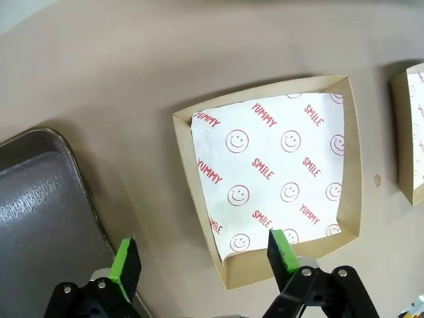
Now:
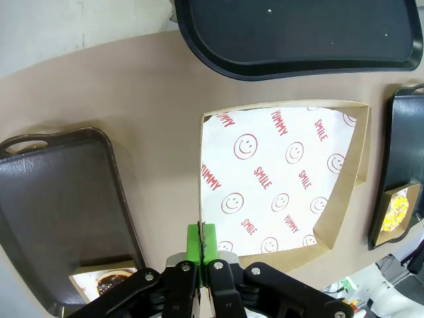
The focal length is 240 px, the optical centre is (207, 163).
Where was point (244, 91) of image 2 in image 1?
[301, 42]
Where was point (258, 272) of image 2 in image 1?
on the gripper
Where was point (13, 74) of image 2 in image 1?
out of view
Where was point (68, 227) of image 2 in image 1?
[46, 293]
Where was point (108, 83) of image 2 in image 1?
[70, 52]
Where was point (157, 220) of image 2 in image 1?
[180, 280]
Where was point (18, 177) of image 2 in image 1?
out of view
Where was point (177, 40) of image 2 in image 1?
out of view
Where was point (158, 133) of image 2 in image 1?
[163, 127]
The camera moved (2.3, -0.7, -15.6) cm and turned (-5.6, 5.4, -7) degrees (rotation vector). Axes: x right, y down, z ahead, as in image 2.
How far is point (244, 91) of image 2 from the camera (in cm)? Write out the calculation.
Match in image 1: (301, 42)
Lens distortion: too large to triangulate
Depth ≈ 32.4 cm
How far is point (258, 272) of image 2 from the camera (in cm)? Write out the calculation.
Match in image 1: it moves with the camera, so can't triangulate
Depth ≈ 9.5 cm
